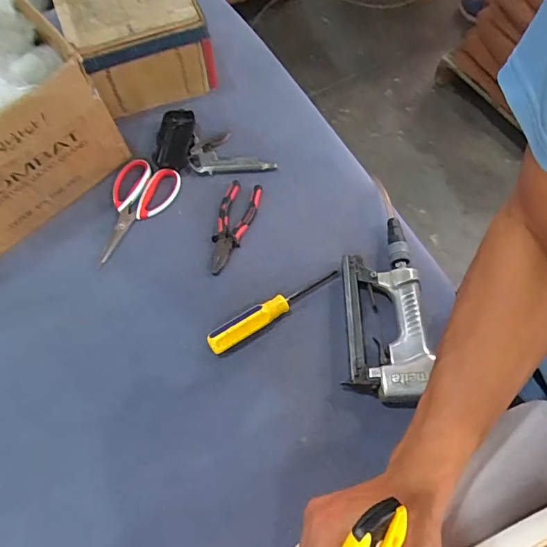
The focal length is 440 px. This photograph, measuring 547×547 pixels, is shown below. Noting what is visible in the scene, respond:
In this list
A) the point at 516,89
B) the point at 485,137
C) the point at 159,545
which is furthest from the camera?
the point at 485,137

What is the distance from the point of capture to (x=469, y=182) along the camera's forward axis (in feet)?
4.960

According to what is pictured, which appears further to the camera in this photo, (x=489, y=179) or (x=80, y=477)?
(x=489, y=179)

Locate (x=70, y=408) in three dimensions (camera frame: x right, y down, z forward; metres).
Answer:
(-0.256, 0.170, 0.553)

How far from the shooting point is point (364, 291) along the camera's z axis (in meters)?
0.601

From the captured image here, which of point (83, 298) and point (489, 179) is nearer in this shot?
point (83, 298)

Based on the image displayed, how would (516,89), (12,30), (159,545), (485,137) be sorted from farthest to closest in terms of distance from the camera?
(485,137), (12,30), (159,545), (516,89)

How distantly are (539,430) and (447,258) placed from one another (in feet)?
3.764

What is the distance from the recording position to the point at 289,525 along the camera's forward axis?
0.483 metres

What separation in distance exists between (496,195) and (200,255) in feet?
4.085

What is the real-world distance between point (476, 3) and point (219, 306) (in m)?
1.786

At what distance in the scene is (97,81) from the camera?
69.4cm

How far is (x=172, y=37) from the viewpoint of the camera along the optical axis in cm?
66.7

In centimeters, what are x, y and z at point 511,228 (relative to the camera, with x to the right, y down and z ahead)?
(17.8, -3.4, 32.8)

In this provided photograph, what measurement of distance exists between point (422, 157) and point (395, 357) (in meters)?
1.225

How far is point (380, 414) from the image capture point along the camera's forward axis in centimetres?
53.2

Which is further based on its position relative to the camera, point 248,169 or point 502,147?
point 502,147

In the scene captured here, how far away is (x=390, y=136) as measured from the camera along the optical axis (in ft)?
5.375

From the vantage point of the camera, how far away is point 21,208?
62.1 cm

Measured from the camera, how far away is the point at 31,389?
570 millimetres

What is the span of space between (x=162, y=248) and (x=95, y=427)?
0.835 ft

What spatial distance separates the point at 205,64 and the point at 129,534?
71.1cm

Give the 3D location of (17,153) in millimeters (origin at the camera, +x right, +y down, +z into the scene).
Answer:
(-324, -153, 555)
